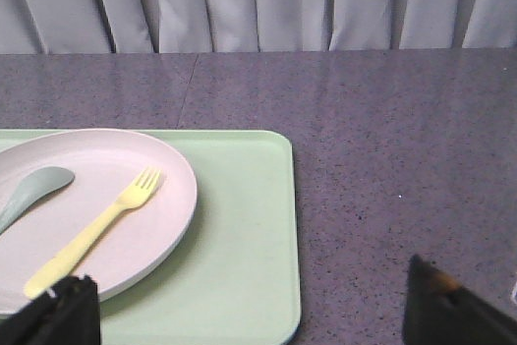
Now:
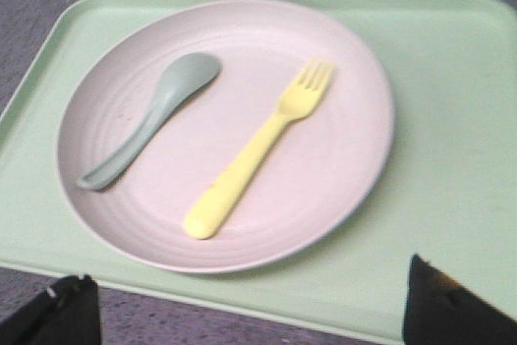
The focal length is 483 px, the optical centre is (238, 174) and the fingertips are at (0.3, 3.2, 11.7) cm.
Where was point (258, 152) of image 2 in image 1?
[95, 231]
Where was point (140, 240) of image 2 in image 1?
out of view
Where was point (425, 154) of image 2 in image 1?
[223, 228]
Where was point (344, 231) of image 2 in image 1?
[158, 284]
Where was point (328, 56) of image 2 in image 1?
[160, 167]
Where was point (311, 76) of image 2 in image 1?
[144, 179]
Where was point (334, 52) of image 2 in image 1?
[163, 162]
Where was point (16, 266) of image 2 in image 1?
out of view
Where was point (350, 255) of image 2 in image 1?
[161, 299]
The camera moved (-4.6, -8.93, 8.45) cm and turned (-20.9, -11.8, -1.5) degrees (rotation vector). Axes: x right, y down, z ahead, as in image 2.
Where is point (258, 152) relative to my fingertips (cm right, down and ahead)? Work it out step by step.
Match in image 1: (95, 231)
Lens distortion: small
Corrected for the turn = (95, 231) rotated by (20.9, 11.8, 1.5) degrees = (198, 50)
Shift in y = 50 − 152 = -102 px
Pixels from centre = 50 − 174 = -124 px
Depth = (focal length × move down − pixels from centre × move ahead) ÷ shift = (483 × (-8.93) − (-124) × 8.45) ÷ (-102) = (-4313.19 − (-1047.8)) ÷ (-102) = -3265.39 ÷ (-102) = 32.0 cm
Right of the camera = (x − centre x) × depth ÷ focal length = (258 − 238) × 32.0 ÷ 483 = 1.3 cm
Down from the camera = (y − centre y) × depth ÷ focal length = (152 − 174) × 32.0 ÷ 483 = -1.5 cm
From the fingertips = (right, down, depth) − fingertips = (1.3, -1.5, 32.0) − (0.3, 3.2, 11.7) = (1.0, -4.7, 20.3) cm
Is that point where the fingertips would close? no
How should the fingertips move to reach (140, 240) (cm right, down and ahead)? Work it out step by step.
Match in image 1: out of view, so can't triangulate
Depth by eye ≈ 30.0 cm
Right of the camera = (x − centre x) × depth ÷ focal length = (140 − 238) × 30.0 ÷ 483 = -6.1 cm
Down from the camera = (y − centre y) × depth ÷ focal length = (240 − 174) × 30.0 ÷ 483 = 4.1 cm
From the fingertips = (right, down, depth) − fingertips = (-6.1, 4.1, 30.0) − (0.3, 3.2, 11.7) = (-6.4, 0.9, 18.3) cm
Is that point where the fingertips would close? no
